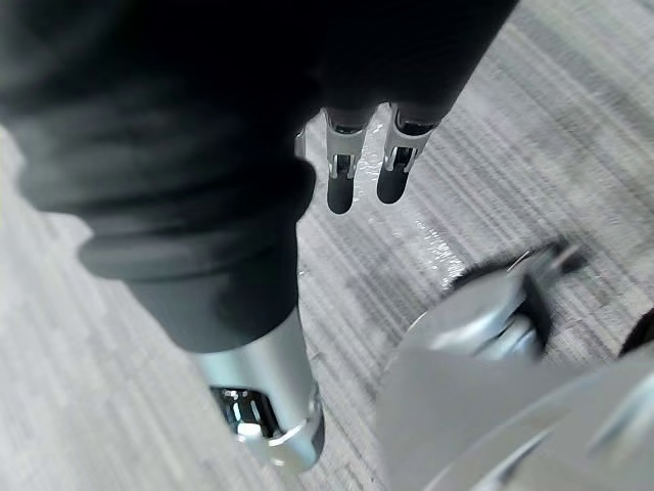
* **depth at the point at <529, 437>:** 13.8 centimetres.
* **depth margin the point at <68, 293> over the point at <462, 114>:** 31.5 centimetres.
* **the point at <180, 85> distance from viewpoint:** 4.3 centimetres.
* **the point at <642, 117> minus the point at <291, 344> depth:** 35.9 centimetres.
